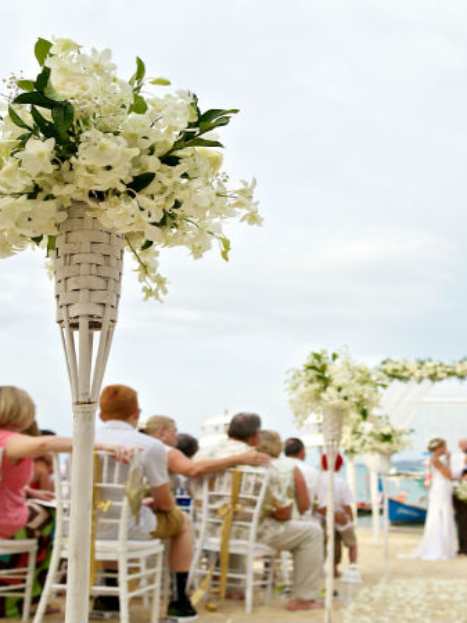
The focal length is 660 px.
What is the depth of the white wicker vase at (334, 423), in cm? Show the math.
Edges: (334, 403), (331, 448)
Real size: about 32.6 cm
Apparent size = sqrt((334 - 331)^2 + (448 - 403)^2) = 45 px
Distance from the camera = focal length * real size / apparent size = 660 * 32.6 / 45 = 478.1 cm
